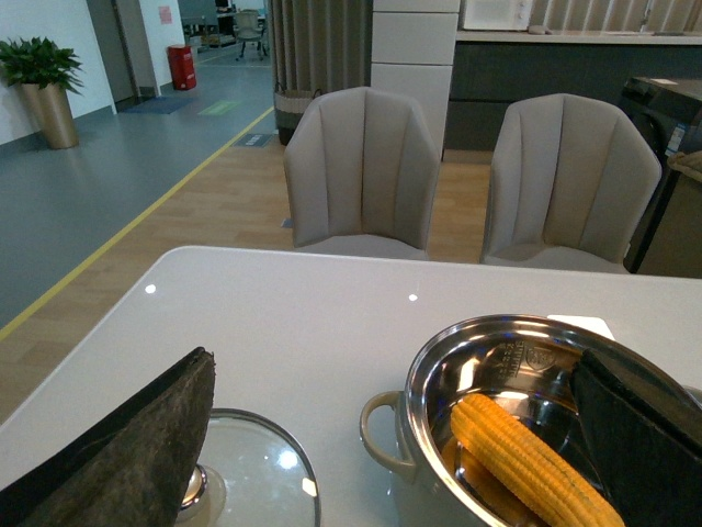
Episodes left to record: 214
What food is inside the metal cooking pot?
An ear of corn is in the metal cooking pot.

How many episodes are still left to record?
There are 214 episodes left to record.

Depth check: is the pot at (410,461) in front of the lid at (268,479) from the camera's point of view? (yes/no)
Yes.

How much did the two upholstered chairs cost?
The photo can't show what the chairs cost.

Please report the distance between the lens and pixel (388,466). Reply in plain English.
Close to 33.5 cm.

How far into the scene is pixel (43,472), counting from the camera? Reply in plain English.
It's 6.3 cm away.

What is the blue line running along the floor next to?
The line along the floor is yellow, not blue, and it runs beside the wood-look flooring.

